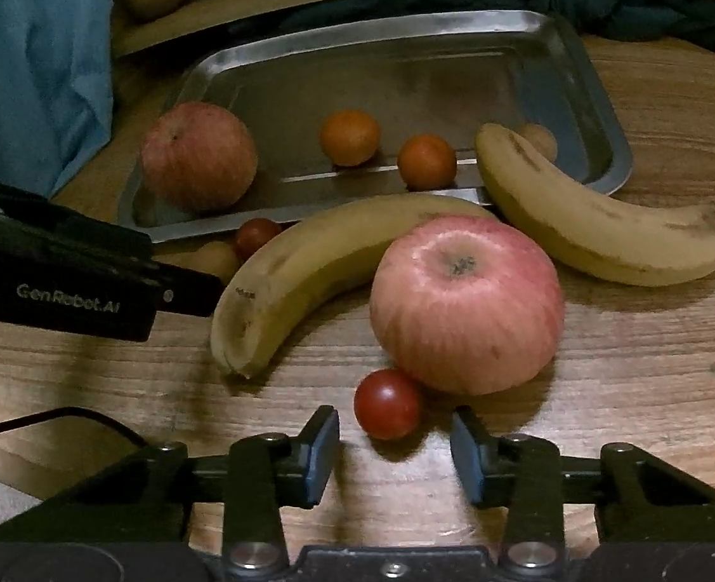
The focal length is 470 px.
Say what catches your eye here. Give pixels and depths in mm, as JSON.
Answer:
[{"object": "pink-red upright apple", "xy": [467, 305], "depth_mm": 137}, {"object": "round wooden table", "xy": [675, 375], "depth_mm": 152}, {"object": "small red cherry tomato", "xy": [387, 403], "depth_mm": 156}]

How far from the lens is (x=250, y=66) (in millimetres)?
349

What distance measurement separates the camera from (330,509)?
0.518 feet

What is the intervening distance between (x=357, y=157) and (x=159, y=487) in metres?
0.21

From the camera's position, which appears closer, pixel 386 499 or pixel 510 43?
pixel 386 499

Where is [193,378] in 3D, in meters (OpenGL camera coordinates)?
(-0.075, -0.039, -0.205)

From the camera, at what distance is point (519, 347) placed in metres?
0.14

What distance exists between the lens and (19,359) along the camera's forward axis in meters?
0.24

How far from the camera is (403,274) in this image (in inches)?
5.86

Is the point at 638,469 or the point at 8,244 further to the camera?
the point at 8,244

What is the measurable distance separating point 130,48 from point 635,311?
448 millimetres

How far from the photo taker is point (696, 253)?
155 mm

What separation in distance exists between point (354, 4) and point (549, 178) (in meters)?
0.24

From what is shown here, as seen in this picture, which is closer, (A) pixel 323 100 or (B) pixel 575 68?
(B) pixel 575 68

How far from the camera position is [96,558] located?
0.05 meters

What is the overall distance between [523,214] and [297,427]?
0.12 m

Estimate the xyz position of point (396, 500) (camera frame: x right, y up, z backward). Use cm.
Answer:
(1.3, -7.3, -15.4)

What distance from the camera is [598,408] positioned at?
0.15 metres
